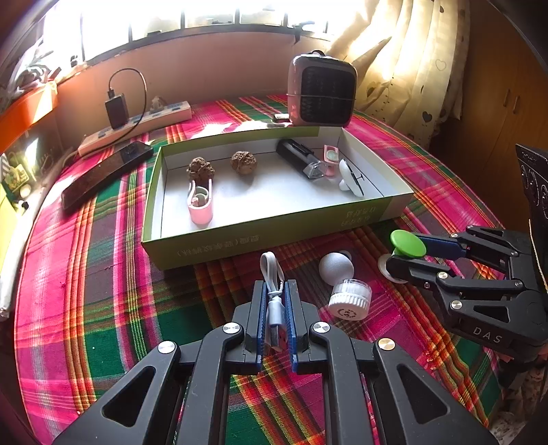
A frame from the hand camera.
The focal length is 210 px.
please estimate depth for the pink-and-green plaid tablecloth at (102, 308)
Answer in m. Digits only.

0.119

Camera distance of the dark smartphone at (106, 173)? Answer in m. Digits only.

0.214

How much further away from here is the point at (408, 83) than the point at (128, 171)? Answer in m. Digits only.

0.258

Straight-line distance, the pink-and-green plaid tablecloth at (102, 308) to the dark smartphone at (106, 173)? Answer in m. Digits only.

0.195

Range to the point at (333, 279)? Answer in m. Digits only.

0.137

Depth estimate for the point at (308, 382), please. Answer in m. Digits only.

0.104

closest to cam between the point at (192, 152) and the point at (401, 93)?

point at (192, 152)

